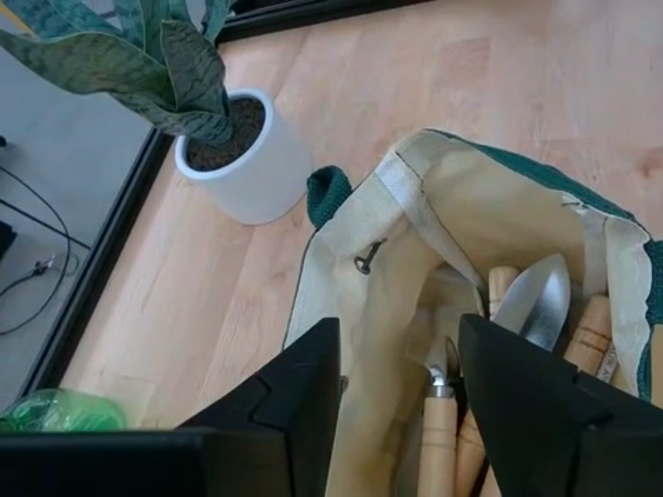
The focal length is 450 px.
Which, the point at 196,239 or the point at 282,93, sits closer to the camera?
the point at 196,239

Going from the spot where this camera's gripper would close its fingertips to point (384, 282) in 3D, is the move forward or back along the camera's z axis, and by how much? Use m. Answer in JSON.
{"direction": "forward", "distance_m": 0.114}

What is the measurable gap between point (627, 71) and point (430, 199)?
237 mm

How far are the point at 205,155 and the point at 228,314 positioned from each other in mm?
131

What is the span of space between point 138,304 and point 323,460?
38.1cm

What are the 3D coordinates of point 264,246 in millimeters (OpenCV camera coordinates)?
(-57, -2, 391)

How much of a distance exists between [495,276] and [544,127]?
0.510 feet

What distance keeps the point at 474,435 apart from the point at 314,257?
12.1 centimetres

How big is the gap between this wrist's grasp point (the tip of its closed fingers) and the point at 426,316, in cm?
14.8

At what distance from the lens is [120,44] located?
0.254 m

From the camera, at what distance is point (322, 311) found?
0.184m

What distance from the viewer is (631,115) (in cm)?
30.8

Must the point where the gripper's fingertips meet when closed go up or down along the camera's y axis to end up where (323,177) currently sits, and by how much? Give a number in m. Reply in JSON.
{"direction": "up", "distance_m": 0.053}

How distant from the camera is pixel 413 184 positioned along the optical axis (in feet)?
0.669

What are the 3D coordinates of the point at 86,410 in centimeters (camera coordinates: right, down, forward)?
(-18.6, 12.4, 34.7)

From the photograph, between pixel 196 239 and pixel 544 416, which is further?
pixel 196 239

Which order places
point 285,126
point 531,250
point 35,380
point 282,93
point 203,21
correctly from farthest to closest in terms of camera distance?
point 282,93 → point 35,380 → point 285,126 → point 203,21 → point 531,250

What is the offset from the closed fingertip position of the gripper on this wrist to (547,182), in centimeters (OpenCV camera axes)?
(5.9, -4.3, 4.2)

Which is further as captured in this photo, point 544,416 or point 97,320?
point 97,320

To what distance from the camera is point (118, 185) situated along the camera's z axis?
2.031 metres

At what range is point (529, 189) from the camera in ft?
0.628

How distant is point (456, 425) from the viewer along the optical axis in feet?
0.721

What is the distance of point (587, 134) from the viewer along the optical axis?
0.316 metres

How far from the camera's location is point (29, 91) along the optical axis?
9.404 feet

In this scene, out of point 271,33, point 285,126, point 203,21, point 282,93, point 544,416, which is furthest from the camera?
point 271,33

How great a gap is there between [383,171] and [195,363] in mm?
245

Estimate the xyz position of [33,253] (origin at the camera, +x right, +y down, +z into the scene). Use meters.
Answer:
(-1.324, 0.022, 2.046)
